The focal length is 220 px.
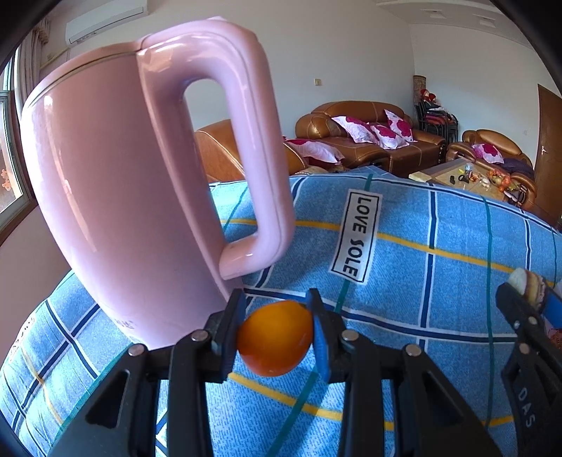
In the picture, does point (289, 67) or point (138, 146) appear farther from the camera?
point (289, 67)

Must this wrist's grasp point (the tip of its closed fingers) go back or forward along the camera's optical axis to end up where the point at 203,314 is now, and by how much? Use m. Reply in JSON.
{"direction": "forward", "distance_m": 0.022}

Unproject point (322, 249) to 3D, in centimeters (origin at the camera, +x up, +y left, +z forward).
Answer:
(-0.8, -4.6, 20.3)

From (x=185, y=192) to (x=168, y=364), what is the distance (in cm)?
9.0

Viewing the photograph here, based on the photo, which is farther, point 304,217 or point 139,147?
point 304,217

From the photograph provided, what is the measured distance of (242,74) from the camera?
75mm

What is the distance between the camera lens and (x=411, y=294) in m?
0.154

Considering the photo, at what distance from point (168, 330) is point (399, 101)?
4.050 m

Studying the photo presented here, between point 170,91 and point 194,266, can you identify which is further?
point 194,266

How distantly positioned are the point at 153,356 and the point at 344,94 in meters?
2.980

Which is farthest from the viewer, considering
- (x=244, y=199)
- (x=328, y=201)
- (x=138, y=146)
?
(x=244, y=199)

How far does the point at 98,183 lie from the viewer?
0.250 ft

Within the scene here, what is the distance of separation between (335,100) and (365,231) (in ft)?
8.847

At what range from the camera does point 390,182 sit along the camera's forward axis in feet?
0.696

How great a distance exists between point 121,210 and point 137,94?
61mm

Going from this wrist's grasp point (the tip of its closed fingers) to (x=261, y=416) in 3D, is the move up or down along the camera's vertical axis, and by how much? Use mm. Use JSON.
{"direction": "down", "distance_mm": 74}

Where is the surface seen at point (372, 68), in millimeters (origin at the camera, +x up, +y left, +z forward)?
(2471, -1408, 2114)

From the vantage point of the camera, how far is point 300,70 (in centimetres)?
180.4

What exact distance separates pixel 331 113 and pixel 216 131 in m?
1.622

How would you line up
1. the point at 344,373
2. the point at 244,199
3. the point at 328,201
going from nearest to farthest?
the point at 344,373 < the point at 328,201 < the point at 244,199

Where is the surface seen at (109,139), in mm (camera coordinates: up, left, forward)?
(48, 79, 71)

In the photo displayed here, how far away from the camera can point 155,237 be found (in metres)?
0.109

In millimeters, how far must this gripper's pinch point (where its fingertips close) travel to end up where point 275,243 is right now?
33

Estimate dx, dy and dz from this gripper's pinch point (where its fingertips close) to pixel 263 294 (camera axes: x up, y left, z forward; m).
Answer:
(-0.013, 0.010, 0.058)

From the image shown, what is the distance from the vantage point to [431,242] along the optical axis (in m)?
0.169

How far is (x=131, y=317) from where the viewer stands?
0.391 feet

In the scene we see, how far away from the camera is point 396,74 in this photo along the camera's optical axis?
7.576ft
